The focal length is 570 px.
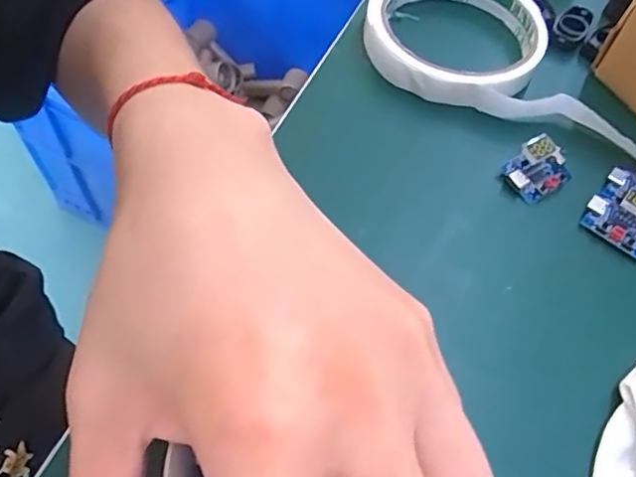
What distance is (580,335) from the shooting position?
217mm

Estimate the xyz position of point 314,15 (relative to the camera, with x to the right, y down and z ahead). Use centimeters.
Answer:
(-0.6, -40.0, 101.8)

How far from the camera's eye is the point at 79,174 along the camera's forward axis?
88.8cm

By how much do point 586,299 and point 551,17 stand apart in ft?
0.549

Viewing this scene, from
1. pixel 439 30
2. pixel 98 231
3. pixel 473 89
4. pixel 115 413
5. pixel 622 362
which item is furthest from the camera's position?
pixel 98 231

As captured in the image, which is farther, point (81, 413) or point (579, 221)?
point (579, 221)

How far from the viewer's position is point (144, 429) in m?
0.134

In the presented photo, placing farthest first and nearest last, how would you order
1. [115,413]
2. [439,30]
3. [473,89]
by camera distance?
1. [439,30]
2. [473,89]
3. [115,413]

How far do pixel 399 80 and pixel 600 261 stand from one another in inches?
4.94

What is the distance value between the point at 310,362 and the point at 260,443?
0.064 feet

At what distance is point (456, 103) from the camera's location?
27.7 cm

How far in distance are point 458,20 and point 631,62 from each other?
96mm

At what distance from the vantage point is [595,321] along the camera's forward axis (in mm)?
221

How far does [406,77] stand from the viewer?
0.275 m

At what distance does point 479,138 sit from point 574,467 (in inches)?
5.98

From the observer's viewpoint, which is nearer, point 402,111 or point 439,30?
point 402,111

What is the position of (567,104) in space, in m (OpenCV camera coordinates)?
(0.119, -0.063, 0.266)

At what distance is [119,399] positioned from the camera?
0.449 ft

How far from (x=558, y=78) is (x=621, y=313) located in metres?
0.148

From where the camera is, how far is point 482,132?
276 millimetres

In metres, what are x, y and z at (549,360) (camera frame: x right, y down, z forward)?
(0.088, 0.046, 0.213)

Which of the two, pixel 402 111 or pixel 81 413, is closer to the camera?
pixel 81 413

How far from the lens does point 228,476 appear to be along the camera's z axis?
112mm
